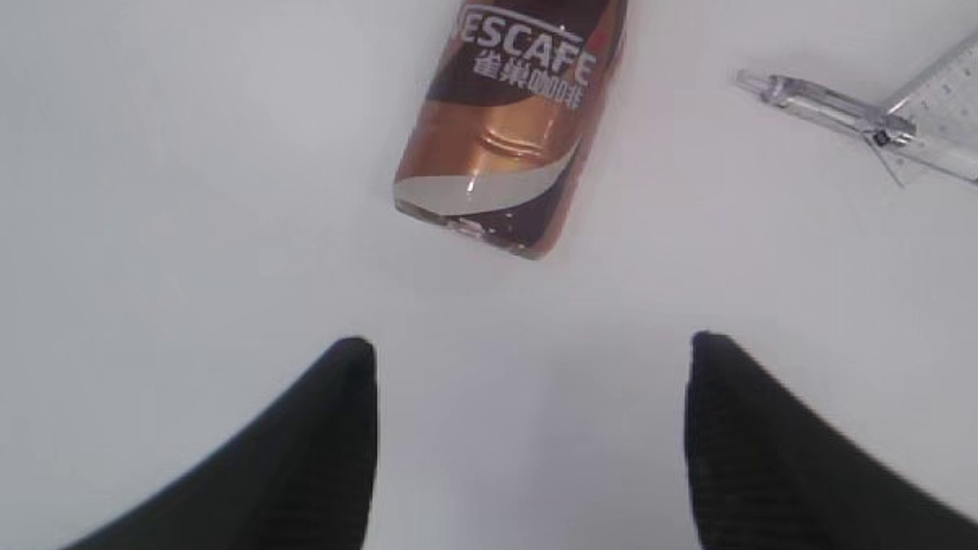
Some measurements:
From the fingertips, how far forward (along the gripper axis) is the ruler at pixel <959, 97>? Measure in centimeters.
18.4
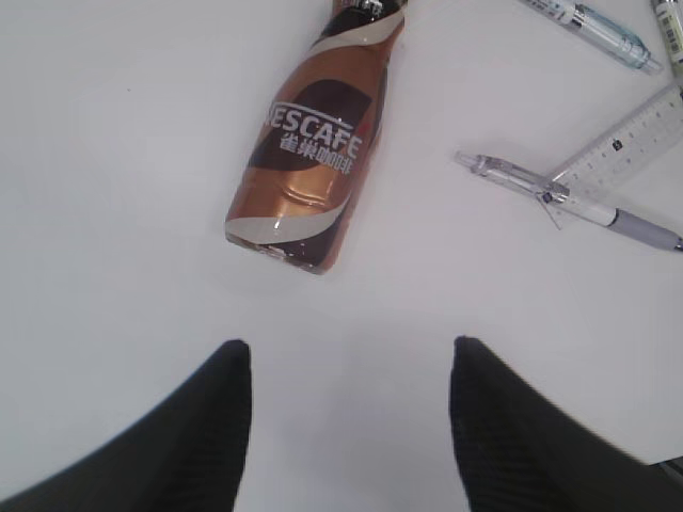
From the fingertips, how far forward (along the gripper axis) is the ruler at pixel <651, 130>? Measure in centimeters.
20.1
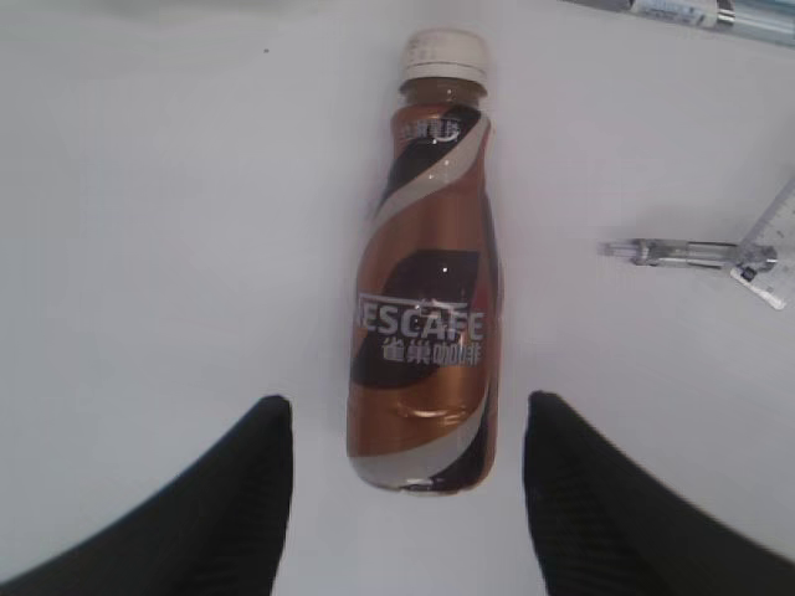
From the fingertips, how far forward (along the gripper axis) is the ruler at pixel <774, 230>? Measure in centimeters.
13.9
